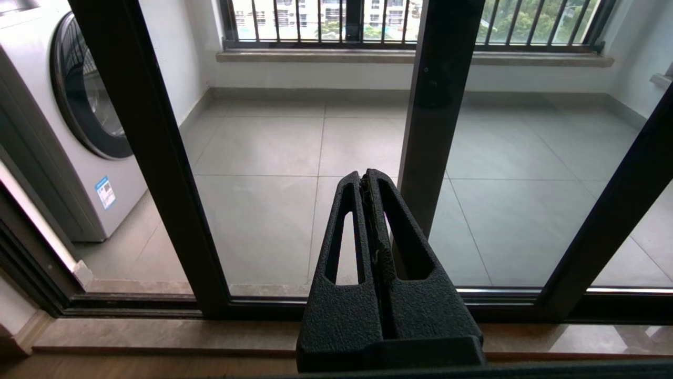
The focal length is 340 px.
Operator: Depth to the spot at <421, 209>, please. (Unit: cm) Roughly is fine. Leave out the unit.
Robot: 61
